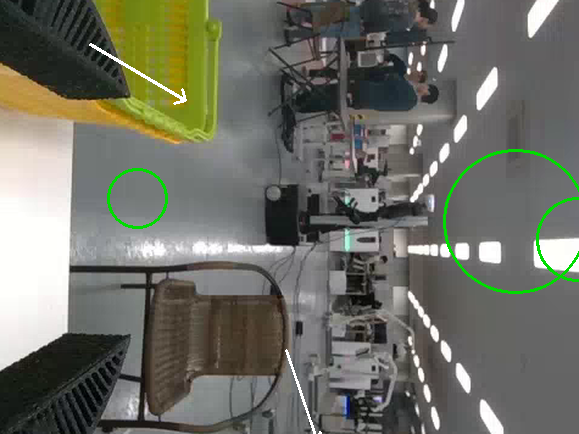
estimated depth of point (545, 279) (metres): 4.5
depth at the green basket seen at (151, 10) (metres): 0.6
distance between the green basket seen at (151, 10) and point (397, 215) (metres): 4.2
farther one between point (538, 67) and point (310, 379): point (310, 379)
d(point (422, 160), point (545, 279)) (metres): 4.4
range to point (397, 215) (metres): 4.6
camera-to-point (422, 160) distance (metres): 8.6
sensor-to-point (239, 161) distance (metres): 3.8
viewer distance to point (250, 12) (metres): 4.2
